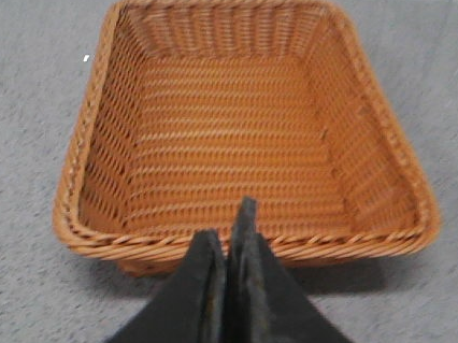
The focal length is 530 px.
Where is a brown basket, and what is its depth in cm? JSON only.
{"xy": [223, 98], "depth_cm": 51.8}
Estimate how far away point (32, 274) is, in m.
0.369
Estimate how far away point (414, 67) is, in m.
0.600
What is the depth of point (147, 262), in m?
0.343
